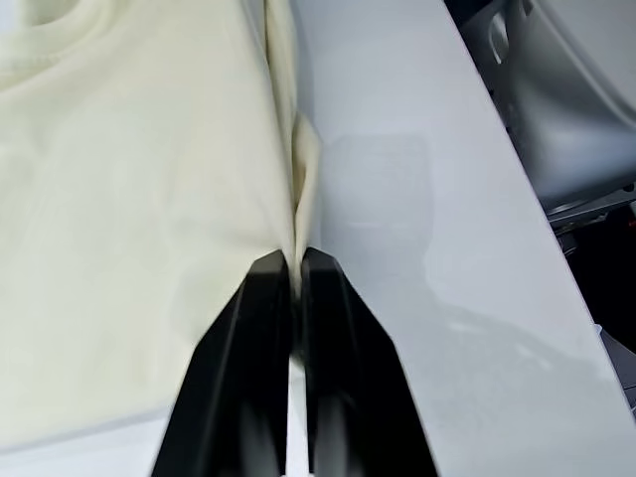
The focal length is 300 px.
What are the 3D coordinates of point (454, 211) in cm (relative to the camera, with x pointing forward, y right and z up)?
(14.3, 6.5, 2.0)

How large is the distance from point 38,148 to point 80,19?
0.08 meters

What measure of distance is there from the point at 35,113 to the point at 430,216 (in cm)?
22.1

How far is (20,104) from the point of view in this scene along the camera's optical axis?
16.4cm

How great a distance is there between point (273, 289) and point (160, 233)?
0.08m

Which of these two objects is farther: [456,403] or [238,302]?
[456,403]

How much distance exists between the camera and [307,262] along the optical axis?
0.258 feet

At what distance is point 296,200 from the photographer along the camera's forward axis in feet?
0.31

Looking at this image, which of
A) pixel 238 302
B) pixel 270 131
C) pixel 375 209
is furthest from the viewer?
pixel 375 209

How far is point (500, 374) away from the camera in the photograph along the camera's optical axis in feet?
0.41

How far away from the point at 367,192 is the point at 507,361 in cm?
9.6

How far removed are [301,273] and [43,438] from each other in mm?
150

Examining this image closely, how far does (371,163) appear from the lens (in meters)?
0.15

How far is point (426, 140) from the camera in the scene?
6.02 inches

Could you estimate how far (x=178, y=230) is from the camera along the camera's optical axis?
118mm

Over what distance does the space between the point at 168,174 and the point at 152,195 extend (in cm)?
1.1

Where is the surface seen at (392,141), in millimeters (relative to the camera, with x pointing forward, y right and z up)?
(154, 38, 57)

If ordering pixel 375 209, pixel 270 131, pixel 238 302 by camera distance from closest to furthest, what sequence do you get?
1. pixel 238 302
2. pixel 270 131
3. pixel 375 209

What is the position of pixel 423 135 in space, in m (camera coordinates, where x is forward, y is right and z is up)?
(0.154, 0.054, 0.060)

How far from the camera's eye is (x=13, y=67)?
170mm

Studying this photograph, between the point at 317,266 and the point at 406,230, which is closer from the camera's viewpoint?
the point at 317,266

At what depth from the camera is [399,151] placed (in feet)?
0.50
